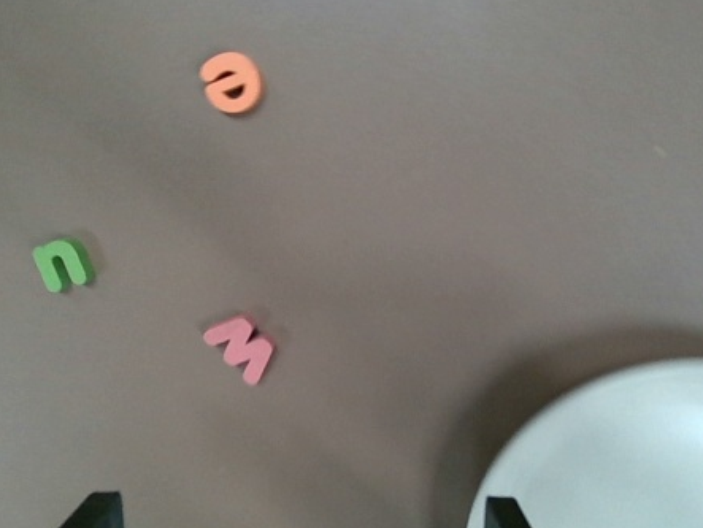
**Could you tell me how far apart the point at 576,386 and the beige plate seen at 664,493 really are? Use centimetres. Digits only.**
7.1

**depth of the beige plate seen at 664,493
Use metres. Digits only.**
0.296

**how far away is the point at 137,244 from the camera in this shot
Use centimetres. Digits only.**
30.2

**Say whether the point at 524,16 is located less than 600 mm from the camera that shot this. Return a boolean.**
true

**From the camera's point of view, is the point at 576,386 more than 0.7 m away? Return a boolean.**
false

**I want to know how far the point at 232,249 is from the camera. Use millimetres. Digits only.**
298

